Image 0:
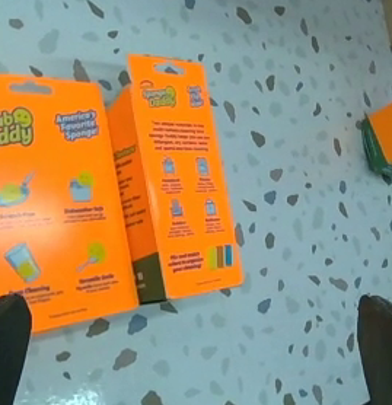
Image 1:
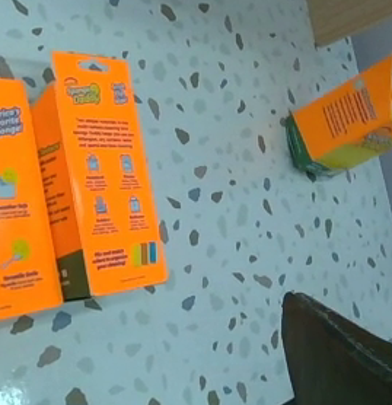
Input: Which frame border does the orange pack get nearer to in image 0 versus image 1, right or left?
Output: right
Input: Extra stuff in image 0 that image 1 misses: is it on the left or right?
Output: left
